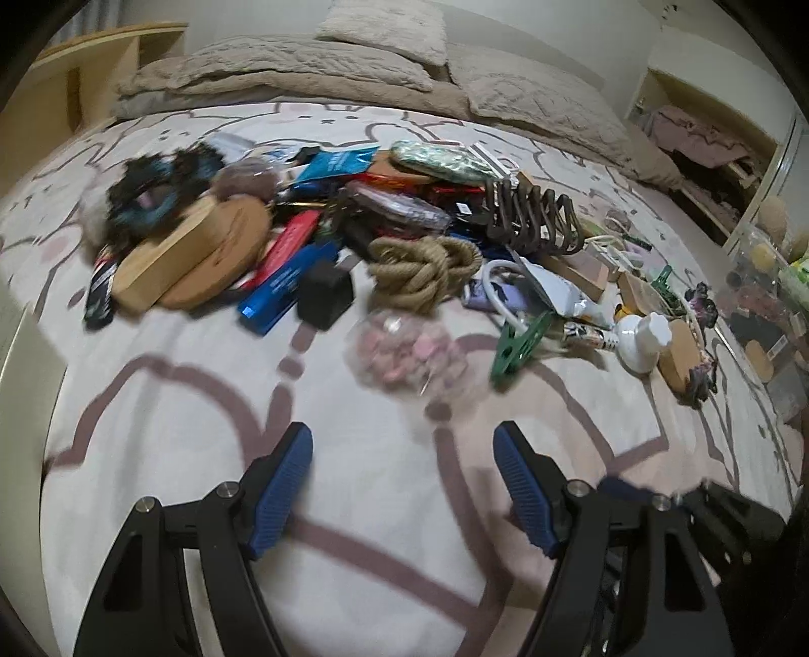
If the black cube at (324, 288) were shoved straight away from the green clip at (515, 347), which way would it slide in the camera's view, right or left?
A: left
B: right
A
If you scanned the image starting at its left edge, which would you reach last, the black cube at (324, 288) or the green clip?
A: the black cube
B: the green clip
B
